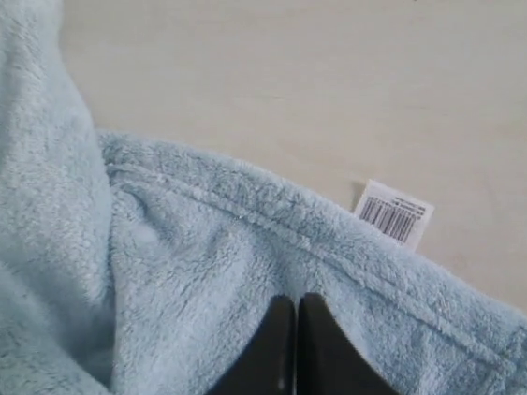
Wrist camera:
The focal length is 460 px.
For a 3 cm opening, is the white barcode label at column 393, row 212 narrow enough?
Yes
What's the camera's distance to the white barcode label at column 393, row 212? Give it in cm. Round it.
20 cm
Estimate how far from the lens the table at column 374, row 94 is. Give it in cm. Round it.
22 cm
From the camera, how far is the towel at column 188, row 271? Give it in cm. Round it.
20 cm
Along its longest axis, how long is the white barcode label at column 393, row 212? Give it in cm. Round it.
3 cm
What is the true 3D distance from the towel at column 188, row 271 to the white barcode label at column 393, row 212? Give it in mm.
92 mm
